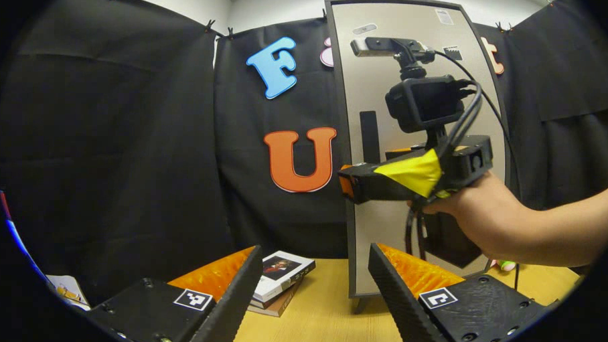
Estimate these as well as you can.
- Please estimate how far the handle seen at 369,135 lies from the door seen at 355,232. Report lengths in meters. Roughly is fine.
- about 0.21 m
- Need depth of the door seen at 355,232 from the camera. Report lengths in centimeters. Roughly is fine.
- about 40 cm
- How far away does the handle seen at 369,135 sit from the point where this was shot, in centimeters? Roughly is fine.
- about 37 cm
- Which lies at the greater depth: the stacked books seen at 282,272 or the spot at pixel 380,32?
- the stacked books seen at 282,272
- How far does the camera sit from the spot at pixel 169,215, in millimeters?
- about 703 mm
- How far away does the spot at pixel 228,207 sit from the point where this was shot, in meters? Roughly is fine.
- about 0.95 m
